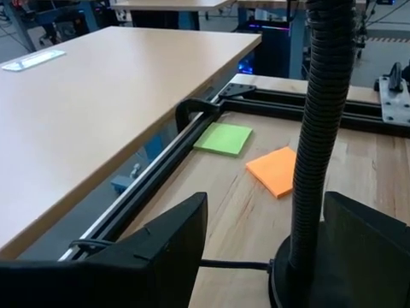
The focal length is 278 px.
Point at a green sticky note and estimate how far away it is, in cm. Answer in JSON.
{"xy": [225, 138], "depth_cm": 45.3}
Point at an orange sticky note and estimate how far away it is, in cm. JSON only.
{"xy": [275, 171], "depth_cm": 38.2}
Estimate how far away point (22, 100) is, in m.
0.659
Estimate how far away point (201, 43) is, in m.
0.974
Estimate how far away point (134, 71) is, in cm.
78.3
